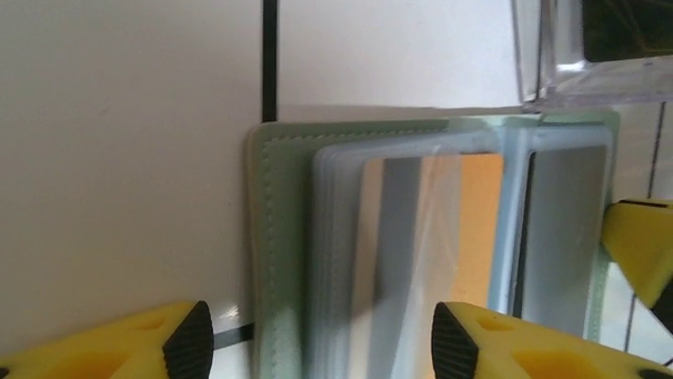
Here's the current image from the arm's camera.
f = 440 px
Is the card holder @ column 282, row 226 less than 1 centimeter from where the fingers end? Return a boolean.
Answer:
false
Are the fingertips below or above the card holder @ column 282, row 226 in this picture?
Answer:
below
